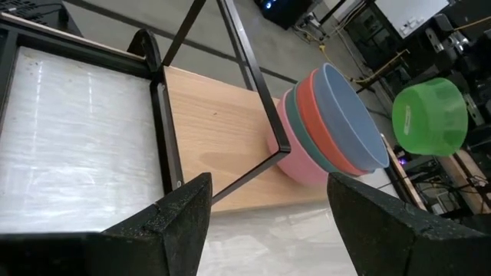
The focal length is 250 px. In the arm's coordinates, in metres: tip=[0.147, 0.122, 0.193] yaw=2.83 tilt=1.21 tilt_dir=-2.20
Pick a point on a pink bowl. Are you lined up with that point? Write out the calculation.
Pink bowl: pixel (301, 168)
Going straight down, the gripper lands at: (121, 273)
Gap right in the image ≈ 0.142 m
Gap up in the image ≈ 0.123 m
Image right, in the arm's axes = (cos(yaw), sin(yaw)) = (cos(2.83), sin(2.83)) = (-0.952, 0.307)
Image up, in the arm's axes = (-sin(yaw), cos(yaw)) = (-0.307, -0.952)
Move = gap right · image right + gap up · image up = 0.142 · (-0.952, 0.307) + 0.123 · (-0.307, -0.952) = (-0.173, -0.074) m
Goal = tip + move = (0.147, 0.122) + (-0.173, -0.074) = (-0.026, 0.048) m
Distance to move = √((-0.173)² + (-0.074)²) = 0.188 m
Lined up (within 0.02 m)? 0.188 ≥ 0.02, so no
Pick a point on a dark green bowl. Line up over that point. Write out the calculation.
Dark green bowl: pixel (302, 135)
Going straight down, the gripper lands at: (121, 273)
Gap right in the image ≈ 0.111 m
Gap up in the image ≈ 0.137 m
Image right, in the arm's axes = (cos(yaw), sin(yaw)) = (cos(2.83), sin(2.83)) = (-0.952, 0.307)
Image up, in the arm's axes = (-sin(yaw), cos(yaw)) = (-0.307, -0.952)
Move = gap right · image right + gap up · image up = 0.111 · (-0.952, 0.307) + 0.137 · (-0.307, -0.952) = (-0.148, -0.096) m
Goal = tip + move = (0.147, 0.122) + (-0.148, -0.096) = (-0.001, 0.026) m
Distance to move = √((-0.148)² + (-0.096)²) = 0.176 m
Lined up to begin with (within 0.02 m)? 0.176 ≥ 0.02, so no
